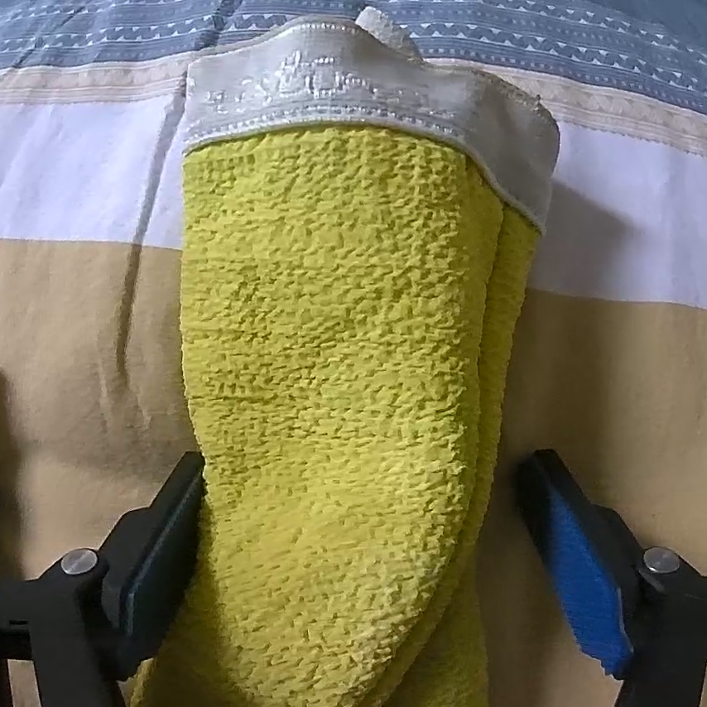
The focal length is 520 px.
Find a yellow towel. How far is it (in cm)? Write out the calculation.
Location: (363, 194)
Edge pixels: (191, 415), (495, 442)
Span in the image = sqrt((495 - 191)^2 + (442 - 415)^2) = 305 px
Real span ≈ 6.3 cm
Distance = focal length * real span / span in the image = 520 * 6.3 / 305 = 10.7 cm
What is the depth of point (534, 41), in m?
0.174
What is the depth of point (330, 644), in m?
0.079
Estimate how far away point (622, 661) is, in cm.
6.1
